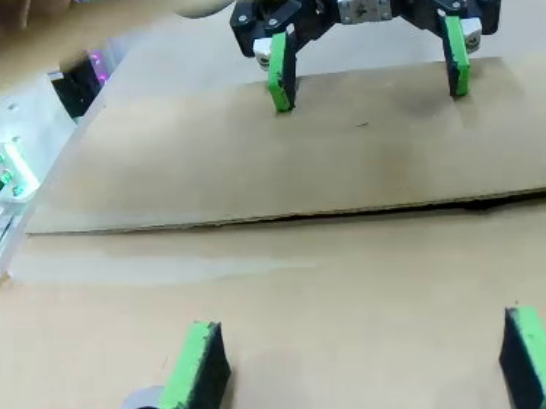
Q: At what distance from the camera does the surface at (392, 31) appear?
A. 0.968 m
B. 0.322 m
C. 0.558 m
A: C
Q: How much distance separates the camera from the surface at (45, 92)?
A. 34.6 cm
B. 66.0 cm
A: B
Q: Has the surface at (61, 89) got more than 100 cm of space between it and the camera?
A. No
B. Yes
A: B
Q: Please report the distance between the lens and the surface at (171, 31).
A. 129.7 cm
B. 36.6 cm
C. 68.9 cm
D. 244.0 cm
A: C
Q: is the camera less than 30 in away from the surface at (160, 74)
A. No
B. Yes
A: B
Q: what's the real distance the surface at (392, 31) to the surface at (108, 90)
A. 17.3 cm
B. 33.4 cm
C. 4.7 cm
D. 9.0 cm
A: B
